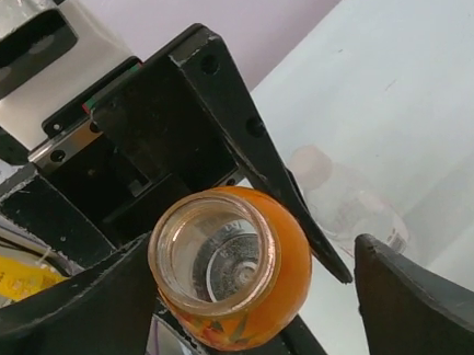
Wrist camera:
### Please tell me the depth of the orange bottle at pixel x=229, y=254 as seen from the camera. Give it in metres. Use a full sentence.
The z-distance from the camera to the orange bottle at pixel x=229, y=254 is 0.13 metres.

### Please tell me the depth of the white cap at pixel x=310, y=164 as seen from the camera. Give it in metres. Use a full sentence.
The z-distance from the camera to the white cap at pixel x=310, y=164 is 0.33 metres.

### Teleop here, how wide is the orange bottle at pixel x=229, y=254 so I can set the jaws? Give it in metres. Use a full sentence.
Measured across, the orange bottle at pixel x=229, y=254 comes to 0.05 metres.

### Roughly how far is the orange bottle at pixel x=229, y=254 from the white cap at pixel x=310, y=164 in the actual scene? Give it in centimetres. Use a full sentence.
From the orange bottle at pixel x=229, y=254 to the white cap at pixel x=310, y=164 it is 21 centimetres.

